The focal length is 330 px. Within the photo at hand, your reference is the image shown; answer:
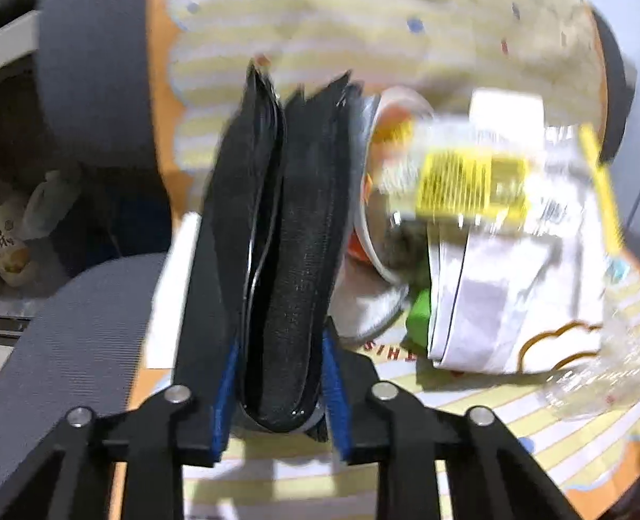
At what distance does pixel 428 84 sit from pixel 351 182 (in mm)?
199

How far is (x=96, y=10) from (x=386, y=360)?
376 mm

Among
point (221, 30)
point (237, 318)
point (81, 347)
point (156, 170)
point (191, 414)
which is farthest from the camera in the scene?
point (156, 170)

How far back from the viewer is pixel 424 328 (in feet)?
0.603

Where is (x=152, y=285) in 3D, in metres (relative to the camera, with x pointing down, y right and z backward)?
(0.022, -0.141, -0.250)

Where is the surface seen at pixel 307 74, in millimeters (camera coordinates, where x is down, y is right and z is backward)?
(-155, -7, -242)

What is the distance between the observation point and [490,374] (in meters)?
0.184

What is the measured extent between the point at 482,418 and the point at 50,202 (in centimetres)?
81.7

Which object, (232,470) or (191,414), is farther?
(232,470)

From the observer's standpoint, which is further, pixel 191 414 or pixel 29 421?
pixel 29 421

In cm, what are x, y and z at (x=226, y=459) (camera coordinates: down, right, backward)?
(10.9, -4.7, -14.8)

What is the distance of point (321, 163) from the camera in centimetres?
12.2

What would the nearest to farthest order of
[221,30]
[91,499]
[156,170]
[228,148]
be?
[91,499]
[228,148]
[221,30]
[156,170]

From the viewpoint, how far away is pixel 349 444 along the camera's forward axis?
66mm

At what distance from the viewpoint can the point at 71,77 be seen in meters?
0.195

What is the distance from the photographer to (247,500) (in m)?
0.130

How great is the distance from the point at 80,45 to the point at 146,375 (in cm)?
28.9

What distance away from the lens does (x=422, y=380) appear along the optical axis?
7.41 inches

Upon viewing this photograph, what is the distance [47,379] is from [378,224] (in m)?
0.261

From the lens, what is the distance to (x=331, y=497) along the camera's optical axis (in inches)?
5.29

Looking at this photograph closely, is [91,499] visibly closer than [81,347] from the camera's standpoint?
Yes

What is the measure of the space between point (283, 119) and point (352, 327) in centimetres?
14.5

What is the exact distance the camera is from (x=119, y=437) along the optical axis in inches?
2.31
